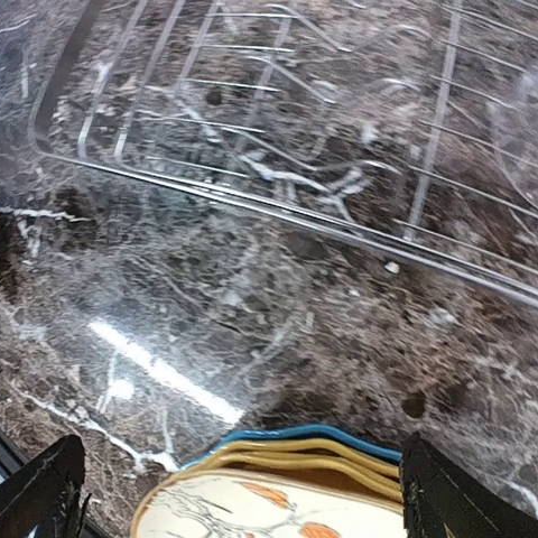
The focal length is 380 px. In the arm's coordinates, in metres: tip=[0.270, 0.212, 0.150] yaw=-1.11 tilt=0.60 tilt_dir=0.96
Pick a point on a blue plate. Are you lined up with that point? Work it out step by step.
Blue plate: at (311, 430)
Going straight down, the gripper lands at: (316, 371)
Offset right in the image ≈ 0.001 m
Offset up in the image ≈ -0.030 m
Image right, in the arm's axes = (cos(yaw), sin(yaw)) = (cos(-1.11), sin(-1.11)) = (0.445, -0.896)
Image up, in the arm's axes = (-sin(yaw), cos(yaw)) = (0.896, 0.445)
Move = offset right × image right + offset up × image up = 0.001 × (0.445, -0.896) + (-0.030) × (0.896, 0.445) = (-0.026, -0.014) m
Target = tip + move = (0.270, 0.212) + (-0.026, -0.014) = (0.244, 0.198) m
Length of the move = √((-0.026)² + (-0.014)²) = 0.030 m
Lined up (within 0.02 m)? 0.030 ≥ 0.02, so no
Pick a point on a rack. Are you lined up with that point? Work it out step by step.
Rack: at (333, 118)
Going straight down, the gripper lands at: (316, 371)
Offset right in the image ≈ 0.016 m
Offset up in the image ≈ 0.161 m
Image right, in the arm's axes = (cos(yaw), sin(yaw)) = (cos(-1.11), sin(-1.11)) = (0.445, -0.896)
Image up, in the arm's axes = (-sin(yaw), cos(yaw)) = (0.896, 0.445)
Move = offset right × image right + offset up × image up = 0.016 × (0.445, -0.896) + 0.161 × (0.896, 0.445) = (0.151, 0.057) m
Target = tip + move = (0.270, 0.212) + (0.151, 0.057) = (0.421, 0.269) m
Length of the move = √(0.151² + 0.057²) = 0.161 m
Lined up (within 0.02 m)? 0.161 ≥ 0.02, so no
